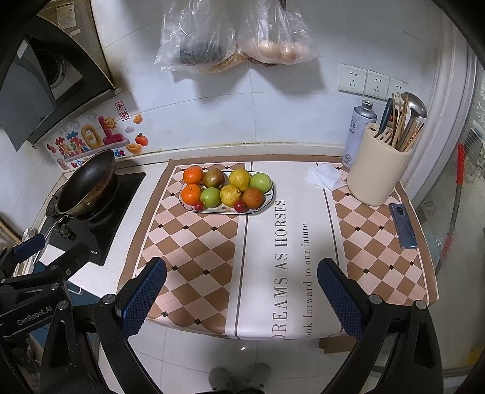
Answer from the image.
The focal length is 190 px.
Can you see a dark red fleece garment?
no
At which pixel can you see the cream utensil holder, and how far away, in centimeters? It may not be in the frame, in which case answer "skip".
x=377, y=170, 38 cm
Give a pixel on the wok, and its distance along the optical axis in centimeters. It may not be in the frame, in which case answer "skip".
x=88, y=182, 60 cm
